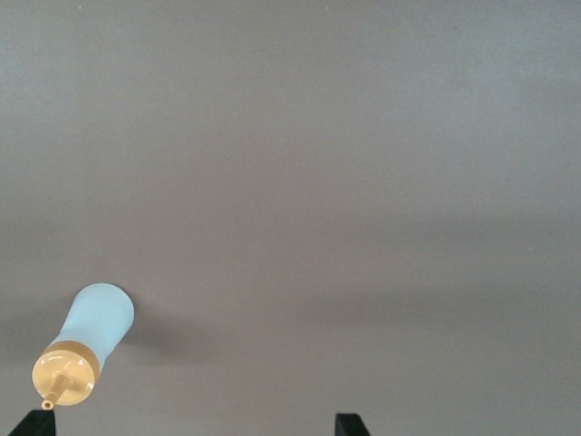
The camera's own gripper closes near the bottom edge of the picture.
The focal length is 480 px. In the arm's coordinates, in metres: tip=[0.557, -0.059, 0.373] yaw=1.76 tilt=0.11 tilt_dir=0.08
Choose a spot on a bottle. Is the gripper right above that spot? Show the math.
Bottle: pixel (70, 365)
Where the gripper would land: (221, 227)
Error right in the image ~ -0.125 m
Error up in the image ~ -0.087 m
Image right, in the arm's axes = (cos(yaw), sin(yaw)) = (cos(1.76), sin(1.76)) = (-0.188, 0.982)
Image up, in the arm's axes = (-sin(yaw), cos(yaw)) = (-0.982, -0.188)
Move = error right * image right + error up * image up = -0.125 * (-0.188, 0.982) + (-0.087) * (-0.982, -0.188) = (0.109, -0.106) m
New position = tip + move = (0.557, -0.059) + (0.109, -0.106) = (0.666, -0.165) m
Distance to move = sqrt(0.109**2 + (-0.106)**2) = 0.152 m
Lined up (within 0.02 m)? 0.152 >= 0.02, so no
